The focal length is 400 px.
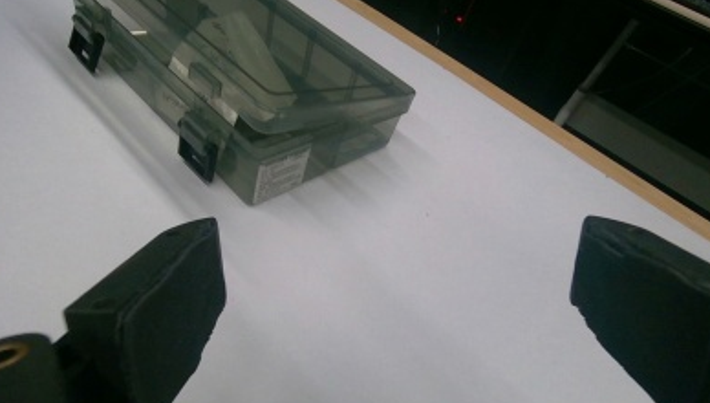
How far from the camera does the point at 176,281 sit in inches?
2.78

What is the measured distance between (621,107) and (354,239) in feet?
5.470

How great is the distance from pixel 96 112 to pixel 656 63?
1721 mm

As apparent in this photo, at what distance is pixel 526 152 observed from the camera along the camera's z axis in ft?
1.186

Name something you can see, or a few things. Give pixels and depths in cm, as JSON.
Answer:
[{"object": "box", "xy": [242, 79], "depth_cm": 19.0}, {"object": "white label", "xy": [280, 176], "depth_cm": 21.8}]

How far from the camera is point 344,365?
0.170 meters

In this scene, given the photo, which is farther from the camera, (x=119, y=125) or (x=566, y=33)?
(x=566, y=33)

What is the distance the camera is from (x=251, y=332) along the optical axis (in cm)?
16.9

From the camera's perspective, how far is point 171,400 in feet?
0.224

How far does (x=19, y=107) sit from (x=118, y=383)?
0.233 m

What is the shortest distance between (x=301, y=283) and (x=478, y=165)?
0.191 m

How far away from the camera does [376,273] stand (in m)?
0.211

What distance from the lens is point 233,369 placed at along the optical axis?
0.513ft

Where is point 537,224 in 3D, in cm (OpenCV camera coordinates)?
(13.3, 1.7, 28.6)

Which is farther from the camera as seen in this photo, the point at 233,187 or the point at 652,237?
the point at 233,187

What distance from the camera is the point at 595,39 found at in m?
1.450

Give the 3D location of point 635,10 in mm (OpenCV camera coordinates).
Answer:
(707, -481, 985)

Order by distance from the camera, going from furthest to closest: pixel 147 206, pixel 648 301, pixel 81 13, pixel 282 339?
pixel 81 13, pixel 147 206, pixel 282 339, pixel 648 301
